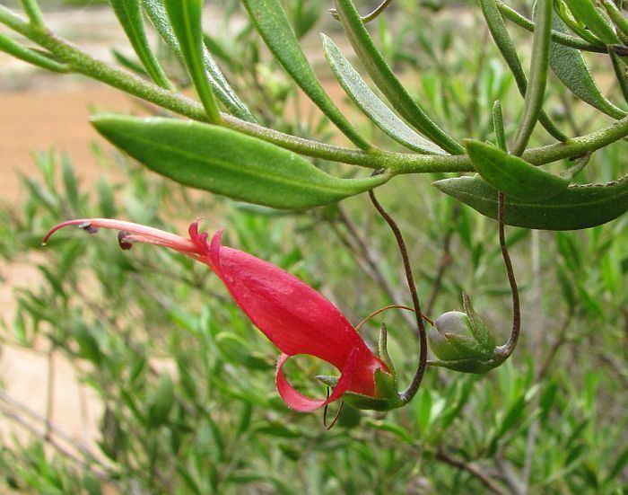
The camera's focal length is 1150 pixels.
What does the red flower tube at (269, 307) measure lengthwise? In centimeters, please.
3.1cm.
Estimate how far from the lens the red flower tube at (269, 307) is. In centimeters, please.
10.3cm.
